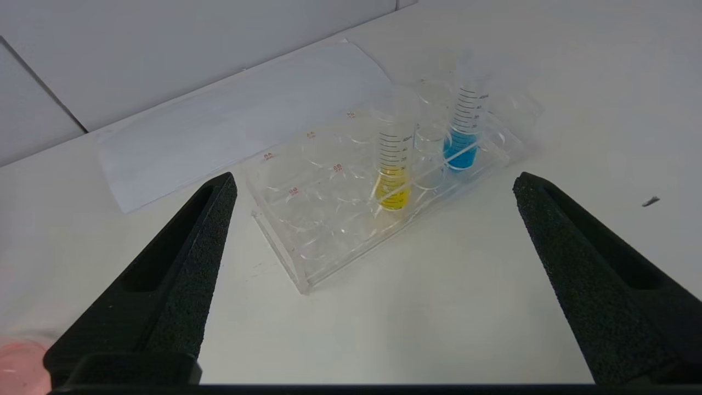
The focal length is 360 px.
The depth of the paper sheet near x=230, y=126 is 36cm.
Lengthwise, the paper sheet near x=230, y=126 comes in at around 31cm.
